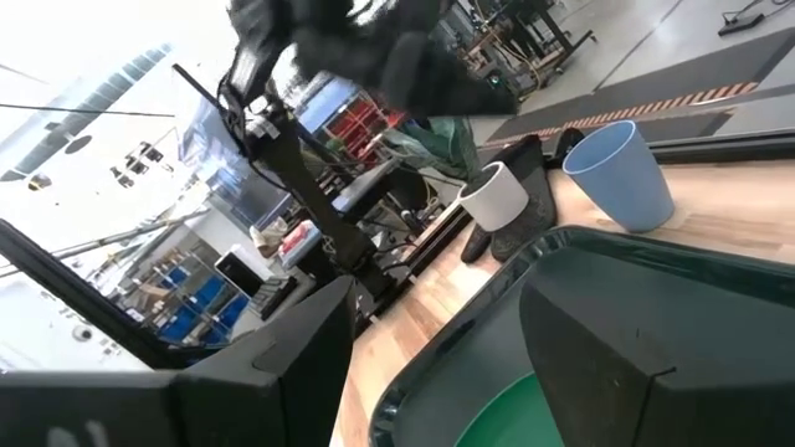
| side offset the cup at <611, 165> | 19.7 centimeters right |
| gripper advance to level with the cup at <611, 165> | 30.0 centimeters |
